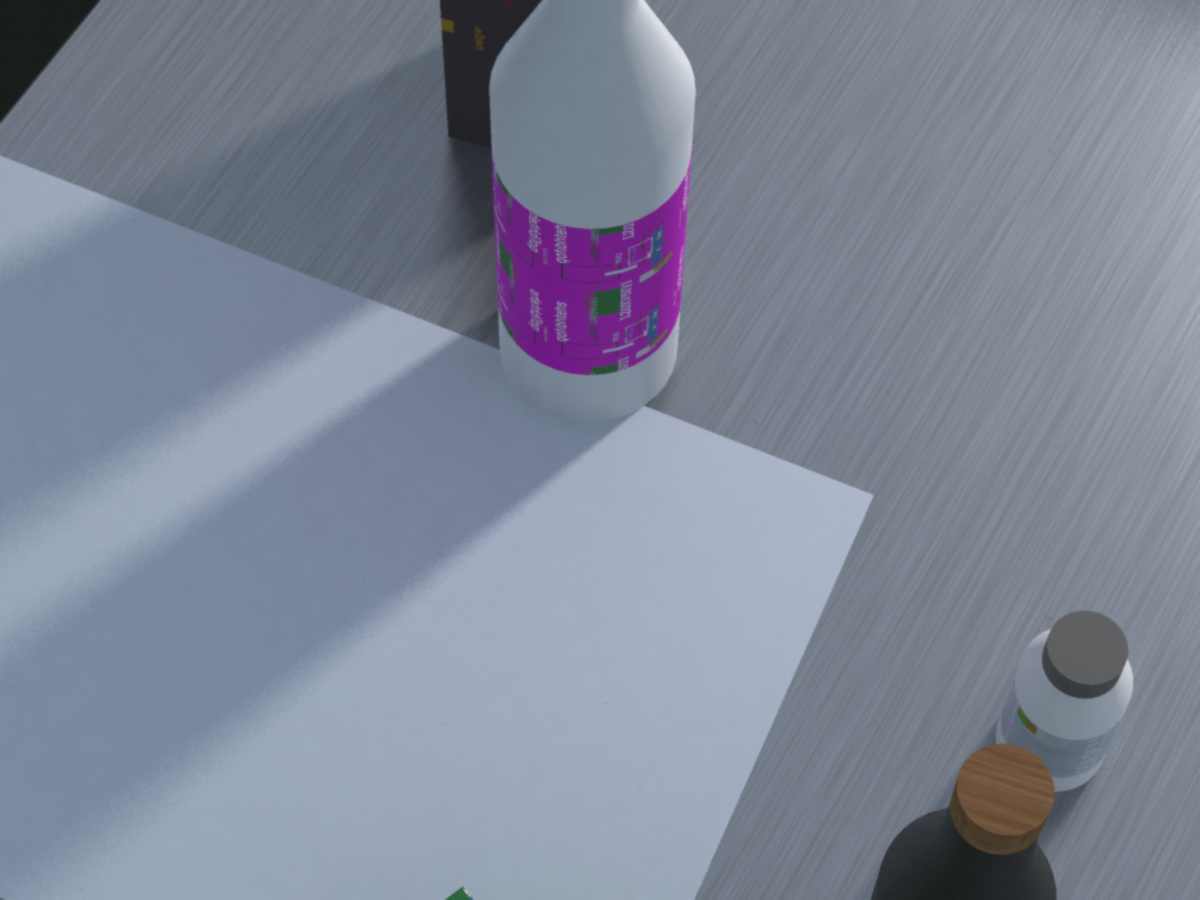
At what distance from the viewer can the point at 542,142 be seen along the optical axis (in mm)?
1015

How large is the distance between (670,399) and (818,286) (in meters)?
0.086

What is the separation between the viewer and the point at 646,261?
108.3 centimetres

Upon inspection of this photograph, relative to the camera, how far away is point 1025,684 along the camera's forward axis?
3.472 ft

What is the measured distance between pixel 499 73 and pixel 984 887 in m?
0.346

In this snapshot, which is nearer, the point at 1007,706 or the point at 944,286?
the point at 1007,706

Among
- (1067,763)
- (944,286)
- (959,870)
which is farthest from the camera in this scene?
(944,286)

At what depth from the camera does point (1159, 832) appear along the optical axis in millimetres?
1100

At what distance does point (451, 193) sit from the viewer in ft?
4.060

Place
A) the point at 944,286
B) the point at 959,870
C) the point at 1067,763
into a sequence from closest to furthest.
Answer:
the point at 959,870 → the point at 1067,763 → the point at 944,286

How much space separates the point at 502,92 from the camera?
3.360 ft

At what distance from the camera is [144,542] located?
1.154m

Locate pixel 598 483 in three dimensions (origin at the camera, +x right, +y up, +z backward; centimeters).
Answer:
(-0.1, -1.4, -116.9)

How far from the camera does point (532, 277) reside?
109.5cm

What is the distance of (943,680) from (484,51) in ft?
1.067

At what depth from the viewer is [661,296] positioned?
3.666ft

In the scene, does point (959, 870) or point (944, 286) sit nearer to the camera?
point (959, 870)

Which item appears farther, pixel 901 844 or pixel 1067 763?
pixel 1067 763

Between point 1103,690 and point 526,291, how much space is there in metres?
0.271

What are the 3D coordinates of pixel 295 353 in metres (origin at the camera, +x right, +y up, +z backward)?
(-0.130, 0.041, -1.197)

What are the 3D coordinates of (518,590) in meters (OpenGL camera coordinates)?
(-0.033, -0.057, -1.145)

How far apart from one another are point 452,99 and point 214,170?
0.111m

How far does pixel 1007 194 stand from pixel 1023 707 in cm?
27.5
